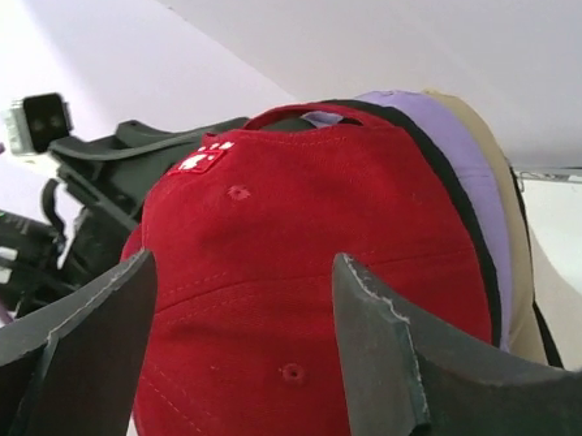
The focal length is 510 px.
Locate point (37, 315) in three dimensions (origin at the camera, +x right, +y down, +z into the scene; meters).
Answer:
(-0.048, 0.018, 0.094)

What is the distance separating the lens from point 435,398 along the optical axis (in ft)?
0.221

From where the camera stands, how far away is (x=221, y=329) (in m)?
0.190

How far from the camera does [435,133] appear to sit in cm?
25.2

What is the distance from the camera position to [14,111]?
0.352 m

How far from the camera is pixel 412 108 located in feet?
0.868

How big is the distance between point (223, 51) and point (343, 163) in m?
0.713

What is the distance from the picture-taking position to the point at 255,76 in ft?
2.952

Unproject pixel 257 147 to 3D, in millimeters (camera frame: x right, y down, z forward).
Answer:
(-15, -30, 219)

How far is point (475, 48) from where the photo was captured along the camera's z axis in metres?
0.563

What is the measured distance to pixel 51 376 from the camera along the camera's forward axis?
0.075 meters

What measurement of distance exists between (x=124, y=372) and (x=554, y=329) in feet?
0.895

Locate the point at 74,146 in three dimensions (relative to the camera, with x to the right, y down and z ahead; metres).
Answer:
(-0.148, -0.049, 0.341)

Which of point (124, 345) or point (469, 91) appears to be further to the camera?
point (469, 91)

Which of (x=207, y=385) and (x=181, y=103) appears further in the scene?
(x=181, y=103)

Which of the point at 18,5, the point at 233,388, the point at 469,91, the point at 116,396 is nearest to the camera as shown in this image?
the point at 116,396

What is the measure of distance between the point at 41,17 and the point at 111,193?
1.827ft

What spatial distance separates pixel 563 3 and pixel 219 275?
42.2 cm

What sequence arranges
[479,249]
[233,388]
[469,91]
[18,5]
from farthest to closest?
[18,5]
[469,91]
[479,249]
[233,388]

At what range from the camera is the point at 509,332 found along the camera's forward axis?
0.233 meters

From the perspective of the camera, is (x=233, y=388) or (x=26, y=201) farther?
(x=26, y=201)

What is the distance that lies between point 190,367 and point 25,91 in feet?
2.310

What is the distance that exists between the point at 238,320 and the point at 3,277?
0.792ft
